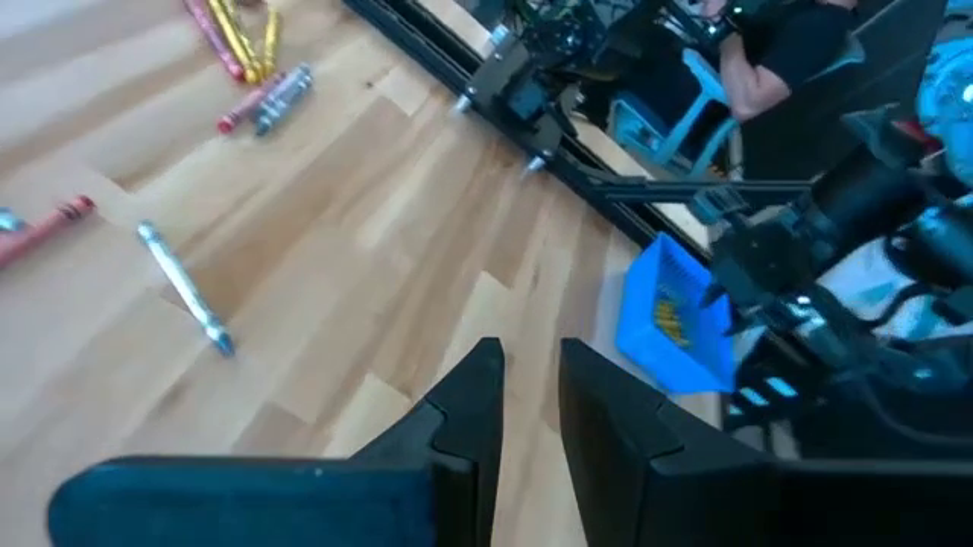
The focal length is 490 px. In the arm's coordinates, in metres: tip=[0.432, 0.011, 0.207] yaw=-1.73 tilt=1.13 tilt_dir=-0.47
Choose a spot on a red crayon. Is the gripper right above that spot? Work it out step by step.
Red crayon: pixel (49, 225)
Going straight down, the gripper lands at: (276, 539)
Gap right in the picture ≈ -0.157 m
Gap up in the picture ≈ 0.128 m
Picture right, in the arm's axes = (cos(yaw), sin(yaw)) = (cos(-1.73), sin(-1.73)) = (-0.159, -0.987)
Picture up, in the arm's axes = (-sin(yaw), cos(yaw)) = (0.987, -0.159)
Move = gap right · picture right + gap up · picture up = -0.157 · (-0.159, -0.987) + 0.128 · (0.987, -0.159) = (0.151, 0.135) m
Goal = tip + move = (0.432, 0.011) + (0.151, 0.135) = (0.583, 0.146) m
Length of the move = √(0.151² + 0.135²) = 0.203 m
Lined up (within 0.02 m)? 0.203 ≥ 0.02, so no
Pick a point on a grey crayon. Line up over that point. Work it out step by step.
Grey crayon: pixel (149, 236)
Going straight down, the gripper lands at: (276, 539)
Gap right in the picture ≈ -0.115 m
Gap up in the picture ≈ 0.142 m
Picture right, in the arm's axes = (cos(yaw), sin(yaw)) = (cos(-1.73), sin(-1.73)) = (-0.159, -0.987)
Picture up, in the arm's axes = (-sin(yaw), cos(yaw)) = (0.987, -0.159)
Move = gap right · picture right + gap up · picture up = -0.115 · (-0.159, -0.987) + 0.142 · (0.987, -0.159) = (0.158, 0.091) m
Goal = tip + move = (0.432, 0.011) + (0.158, 0.091) = (0.590, 0.102) m
Length of the move = √(0.158² + 0.091²) = 0.182 m
Lined up before moving (within 0.02 m)? 0.182 ≥ 0.02, so no
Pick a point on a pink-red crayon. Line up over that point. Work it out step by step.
Pink-red crayon: pixel (228, 58)
Going straight down, the gripper lands at: (276, 539)
Gap right in the picture ≈ -0.131 m
Gap up in the picture ≈ 0.319 m
Picture right, in the arm's axes = (cos(yaw), sin(yaw)) = (cos(-1.73), sin(-1.73)) = (-0.159, -0.987)
Picture up, in the arm's axes = (-sin(yaw), cos(yaw)) = (0.987, -0.159)
Move = gap right · picture right + gap up · picture up = -0.131 · (-0.159, -0.987) + 0.319 · (0.987, -0.159) = (0.336, 0.079) m
Goal = tip + move = (0.432, 0.011) + (0.336, 0.079) = (0.768, 0.090) m
Length of the move = √(0.336² + 0.079²) = 0.345 m
Lined up before moving (within 0.02 m)? 0.345 ≥ 0.02, so no
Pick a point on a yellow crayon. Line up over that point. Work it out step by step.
Yellow crayon: pixel (271, 32)
Going straight down, the gripper lands at: (276, 539)
Gap right in the picture ≈ -0.116 m
Gap up in the picture ≈ 0.374 m
Picture right, in the arm's axes = (cos(yaw), sin(yaw)) = (cos(-1.73), sin(-1.73)) = (-0.159, -0.987)
Picture up, in the arm's axes = (-sin(yaw), cos(yaw)) = (0.987, -0.159)
Move = gap right · picture right + gap up · picture up = -0.116 · (-0.159, -0.987) + 0.374 · (0.987, -0.159) = (0.388, 0.055) m
Goal = tip + move = (0.432, 0.011) + (0.388, 0.055) = (0.820, 0.066) m
Length of the move = √(0.388² + 0.055²) = 0.392 m
Lined up before moving (within 0.02 m)? 0.392 ≥ 0.02, so no
